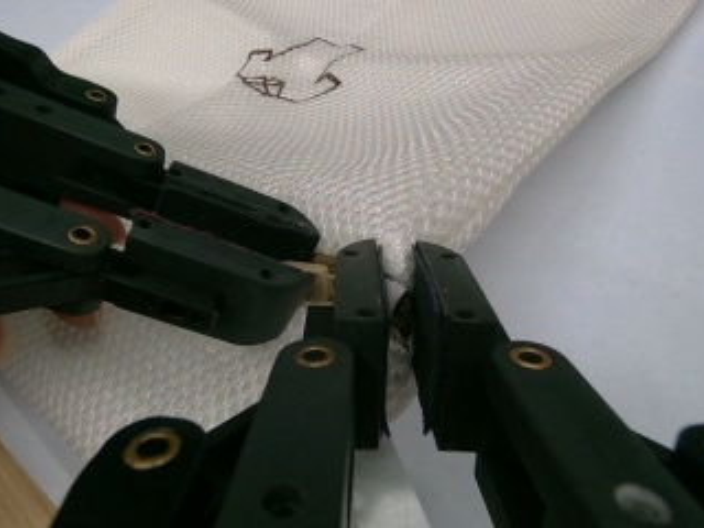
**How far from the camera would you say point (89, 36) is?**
279 millimeters

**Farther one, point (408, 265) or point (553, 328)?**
point (553, 328)

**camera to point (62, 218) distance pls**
98 millimeters

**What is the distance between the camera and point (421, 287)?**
91 millimeters

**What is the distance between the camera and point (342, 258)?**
96 millimeters

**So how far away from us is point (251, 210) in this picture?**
104 millimeters

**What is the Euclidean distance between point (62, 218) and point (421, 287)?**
74 millimeters

